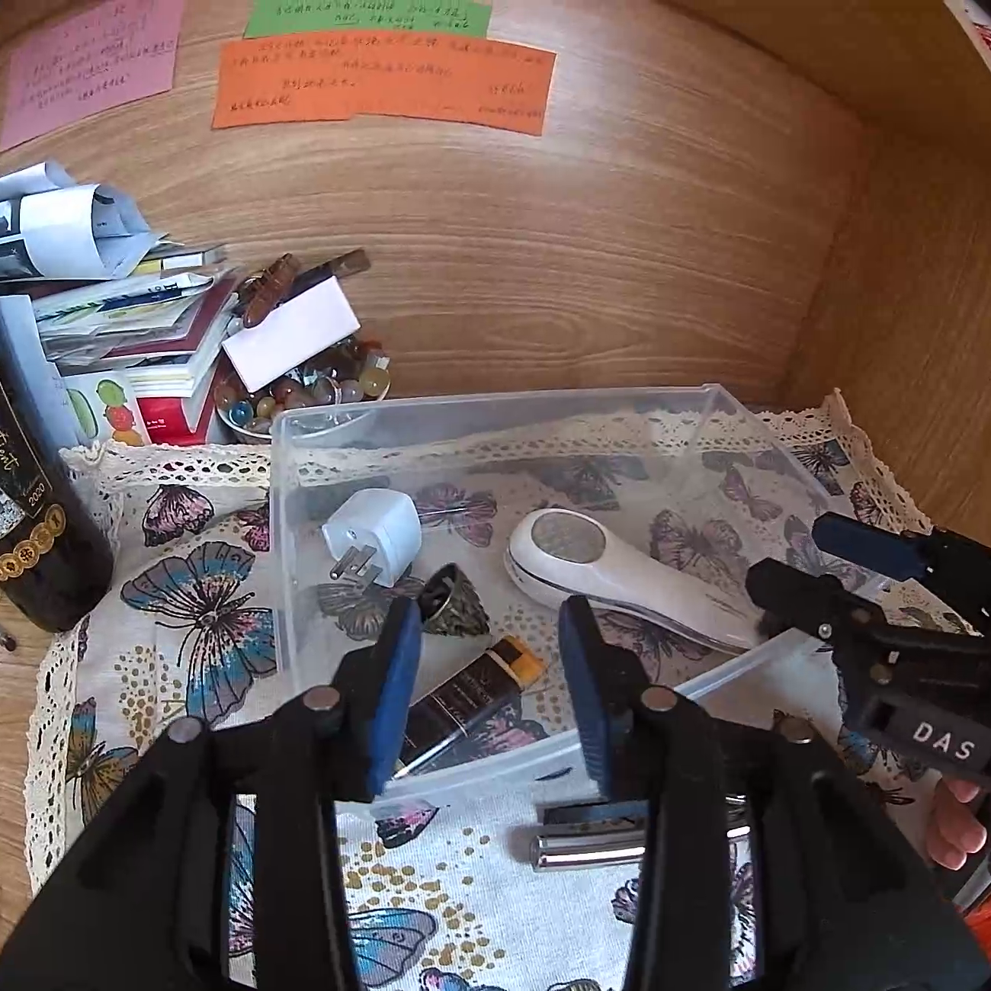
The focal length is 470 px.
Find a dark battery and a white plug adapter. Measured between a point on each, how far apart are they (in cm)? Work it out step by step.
Dark battery: at (472, 698), depth ≈ 17.0 cm
White plug adapter: at (373, 533), depth ≈ 19.5 cm
Gap in the image plane ≈ 7.6 cm
Depth gap = 19.5 - 17.0 = 2.5 cm
Total distance = sqrt(gap in the image plane^2 + depth gap^2) = sqrt(7.6^2 + 2.5^2) = 8.0 cm
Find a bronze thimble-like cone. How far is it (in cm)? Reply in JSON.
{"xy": [453, 601], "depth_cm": 18.9}
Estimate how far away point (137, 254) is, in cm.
18.3
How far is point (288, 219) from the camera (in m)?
0.239
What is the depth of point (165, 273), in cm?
17.1
